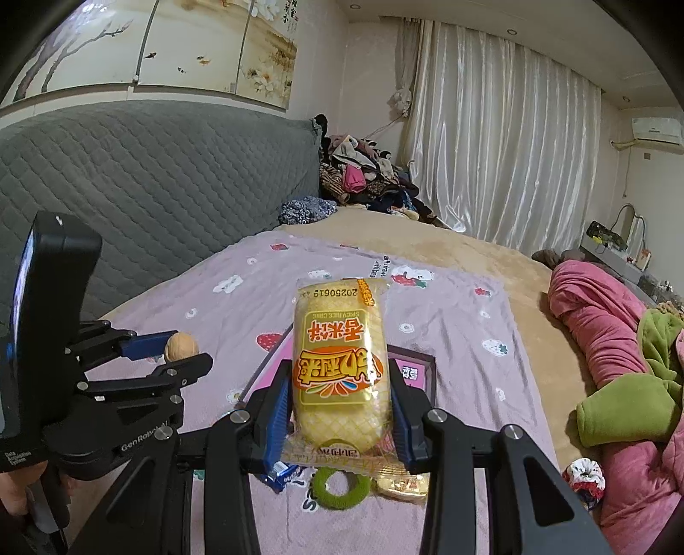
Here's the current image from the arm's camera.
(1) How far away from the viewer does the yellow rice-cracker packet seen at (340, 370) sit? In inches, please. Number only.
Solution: 4
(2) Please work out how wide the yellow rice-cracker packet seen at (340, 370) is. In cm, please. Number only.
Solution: 4
